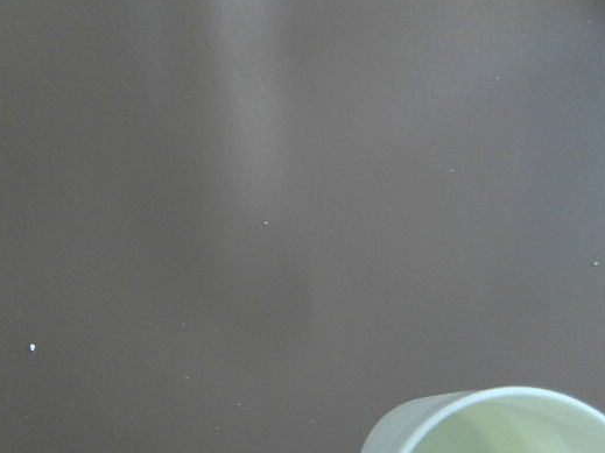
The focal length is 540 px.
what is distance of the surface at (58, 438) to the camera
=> It's 0.279m away.
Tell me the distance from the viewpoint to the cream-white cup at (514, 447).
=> Roughly 0.210m.
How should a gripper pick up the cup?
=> Gently, by its rim or sides, keeping it upright.
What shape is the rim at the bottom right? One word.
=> Round
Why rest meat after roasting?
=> So it keeps its juices.
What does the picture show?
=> A plain grey-brown surface with a few tiny light specks, and part of a pale cup at the bottom right corner.
